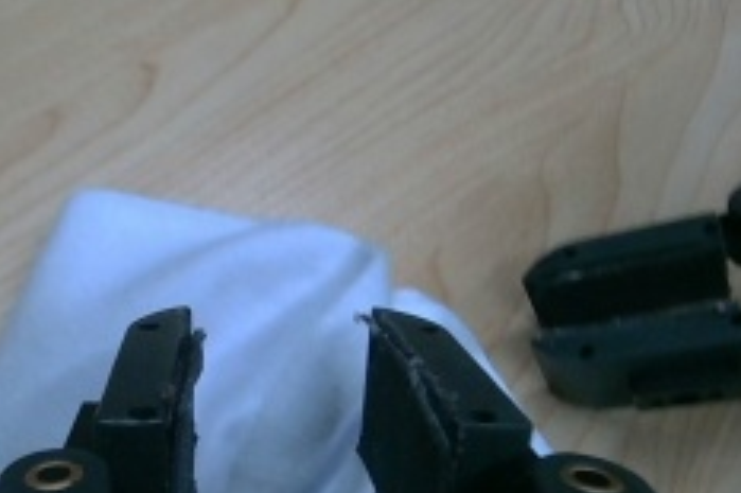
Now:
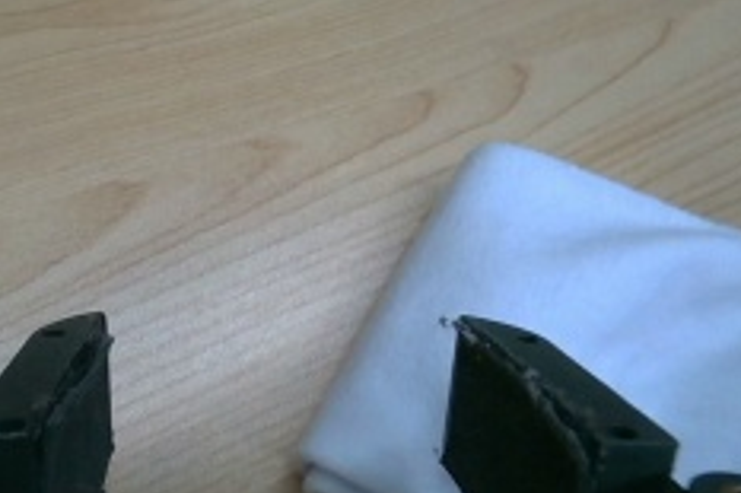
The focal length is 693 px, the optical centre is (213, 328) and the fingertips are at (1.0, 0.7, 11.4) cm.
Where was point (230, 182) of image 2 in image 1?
out of view
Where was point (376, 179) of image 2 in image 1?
[0, 206]
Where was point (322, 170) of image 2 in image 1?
out of view
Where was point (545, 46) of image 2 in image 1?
[174, 38]
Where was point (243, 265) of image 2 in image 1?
out of view
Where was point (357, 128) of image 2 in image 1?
out of view
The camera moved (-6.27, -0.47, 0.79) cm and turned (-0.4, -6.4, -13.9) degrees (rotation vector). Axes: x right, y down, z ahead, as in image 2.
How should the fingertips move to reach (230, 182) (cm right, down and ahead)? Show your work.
Match in image 1: out of view, so can't triangulate
Estimated depth ~ 15.5 cm
Right of the camera = (x - centre x) * depth / focal length = (230 - 213) * 15.5 / 693 = 0.4 cm
Down from the camera = (y - centre y) * depth / focal length = (182 - 328) * 15.5 / 693 = -3.3 cm
From the fingertips = (right, down, depth) - fingertips = (0.4, -3.3, 15.5) - (1.0, 0.7, 11.4) = (-0.6, -4.0, 4.1) cm
If I closed now, would that point be between the fingertips? no
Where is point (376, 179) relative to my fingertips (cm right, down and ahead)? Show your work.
Match in image 1: (0, 206)
Lens distortion: small
Corrected for the turn = (0, 206) rotated by (0.4, 6.4, 13.9) degrees = (116, 167)
Disparity in x = 116 - 376 = -260 px
Pixels from centre = 116 - 213 = -97 px
Depth = (focal length * move right - pixels from centre * move ahead) / disparity = (693 * (-6.27) - (-97) * 0.79) / (-260) = (-4345.11 - (-76.63)) / (-260) = -4268.48 / (-260) = 16.4 cm
Right of the camera = (x - centre x) * depth / focal length = (376 - 213) * 16.4 / 693 = 3.9 cm
Down from the camera = (y - centre y) * depth / focal length = (179 - 328) * 16.4 / 693 = -3.5 cm
From the fingertips = (right, down, depth) - fingertips = (3.9, -3.5, 16.4) - (1.0, 0.7, 11.4) = (2.9, -4.2, 5.0) cm
If I closed now, would that point be between the fingertips? no
